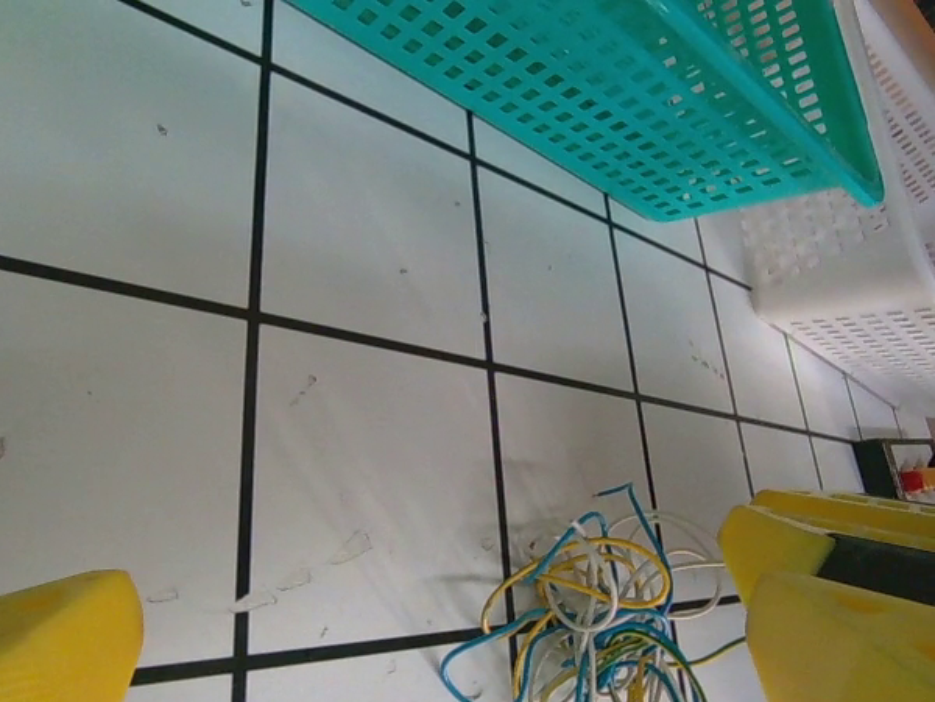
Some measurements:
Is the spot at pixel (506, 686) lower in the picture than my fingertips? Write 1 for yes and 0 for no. 1
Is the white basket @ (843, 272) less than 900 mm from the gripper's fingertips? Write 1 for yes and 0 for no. 1
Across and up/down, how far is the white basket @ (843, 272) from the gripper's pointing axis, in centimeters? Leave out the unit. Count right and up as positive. (24.3, -3.4)
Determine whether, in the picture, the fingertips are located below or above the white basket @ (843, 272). below
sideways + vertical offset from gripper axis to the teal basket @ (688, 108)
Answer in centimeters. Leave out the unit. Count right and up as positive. (10.4, 5.9)
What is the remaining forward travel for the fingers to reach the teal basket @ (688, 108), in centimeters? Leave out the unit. 21.2
